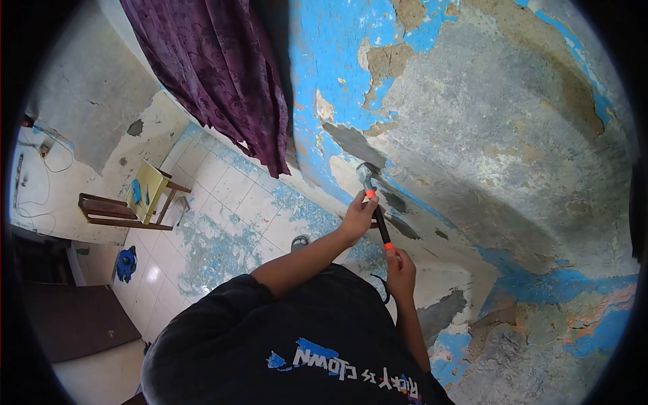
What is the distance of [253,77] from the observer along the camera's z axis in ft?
1.156

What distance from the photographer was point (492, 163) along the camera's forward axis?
0.768ft

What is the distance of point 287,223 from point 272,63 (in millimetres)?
1279

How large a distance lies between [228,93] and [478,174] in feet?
1.817

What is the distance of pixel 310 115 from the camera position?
437mm

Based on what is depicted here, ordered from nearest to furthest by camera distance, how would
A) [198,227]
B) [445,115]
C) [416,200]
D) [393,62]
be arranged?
[393,62] < [445,115] < [416,200] < [198,227]

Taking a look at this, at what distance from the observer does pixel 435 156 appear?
0.320 m

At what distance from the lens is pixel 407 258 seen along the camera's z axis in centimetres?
46.5

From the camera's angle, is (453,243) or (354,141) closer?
(354,141)

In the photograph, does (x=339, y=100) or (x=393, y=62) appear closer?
(x=393, y=62)

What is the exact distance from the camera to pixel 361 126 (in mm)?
373

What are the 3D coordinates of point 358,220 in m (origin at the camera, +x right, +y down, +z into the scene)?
(0.065, 0.022, 0.453)

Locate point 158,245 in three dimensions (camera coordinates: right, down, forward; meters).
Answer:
(-1.660, 0.344, 1.493)

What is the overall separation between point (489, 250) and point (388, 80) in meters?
0.539

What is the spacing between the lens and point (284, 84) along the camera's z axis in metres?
0.373

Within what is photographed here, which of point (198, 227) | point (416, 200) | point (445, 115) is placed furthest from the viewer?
point (198, 227)

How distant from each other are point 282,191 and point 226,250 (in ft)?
2.157

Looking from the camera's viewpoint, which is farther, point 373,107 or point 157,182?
point 157,182

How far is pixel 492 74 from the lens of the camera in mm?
127

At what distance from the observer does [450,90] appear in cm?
18.7

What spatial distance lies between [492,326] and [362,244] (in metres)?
1.121

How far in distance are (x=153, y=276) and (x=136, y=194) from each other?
879 mm

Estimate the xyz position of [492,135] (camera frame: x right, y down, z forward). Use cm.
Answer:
(21.5, -9.8, 19.7)
